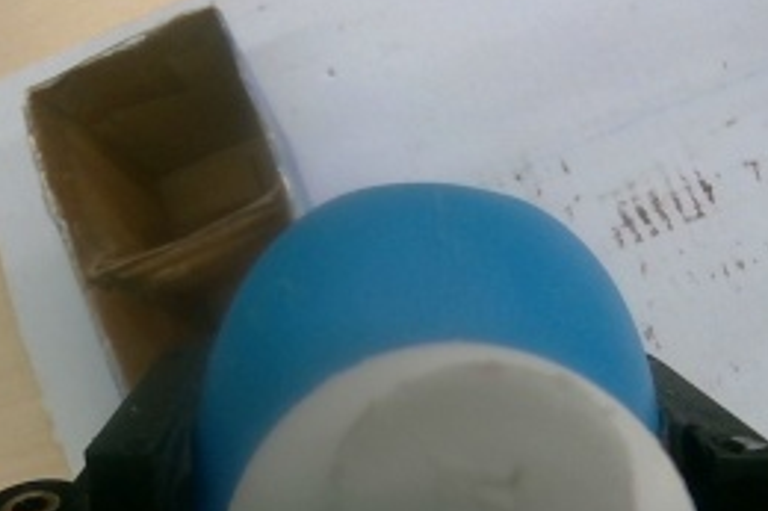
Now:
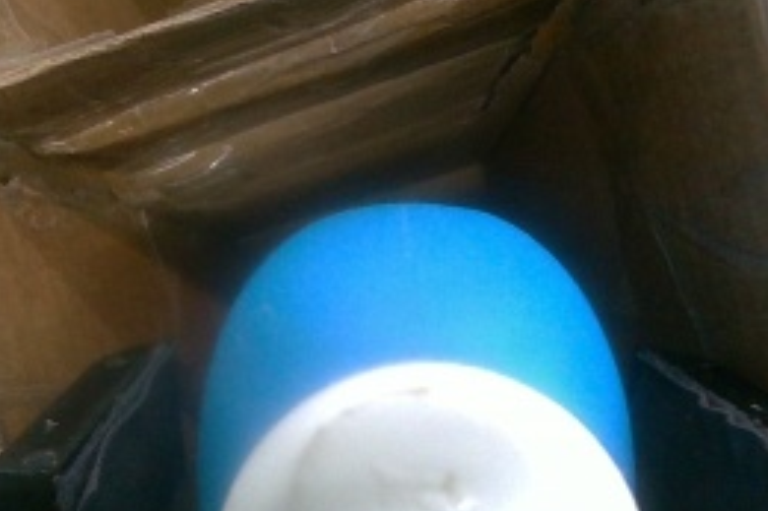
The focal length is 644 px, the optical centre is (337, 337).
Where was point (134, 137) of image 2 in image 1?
[149, 269]
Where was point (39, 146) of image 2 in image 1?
[121, 278]
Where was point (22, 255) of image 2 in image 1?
[117, 312]
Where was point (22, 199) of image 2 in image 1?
[115, 295]
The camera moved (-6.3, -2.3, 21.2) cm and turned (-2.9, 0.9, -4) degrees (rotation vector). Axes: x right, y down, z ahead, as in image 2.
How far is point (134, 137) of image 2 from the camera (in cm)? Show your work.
In image 1: (149, 269)
Lens distortion: small
Corrected for the turn = (149, 269) rotated by (2.9, -0.9, 4) degrees = (143, 222)
Disparity in y = 222 − 137 = 85 px
Pixels from centre = 222 − 337 = -115 px
Depth = (focal length × move down − pixels from centre × move ahead) / disparity = (644 × (-2.3) − (-115) × 21.2) / 85 = (-1481.2 − (-2438)) / 85 = 956.8 / 85 = 11.3 cm
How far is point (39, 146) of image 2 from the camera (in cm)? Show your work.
In image 1: (121, 278)
Lens distortion: small
Corrected for the turn = (121, 278) rotated by (2.9, -0.9, 4) degrees = (114, 229)
Disparity in y = 229 − 146 = 83 px
Pixels from centre = 229 − 337 = -108 px
Depth = (focal length × move down − pixels from centre × move ahead) / disparity = (644 × (-2.3) − (-108) × 21.2) / 83 = (-1481.2 − (-2289.6)) / 83 = 808.4 / 83 = 9.7 cm
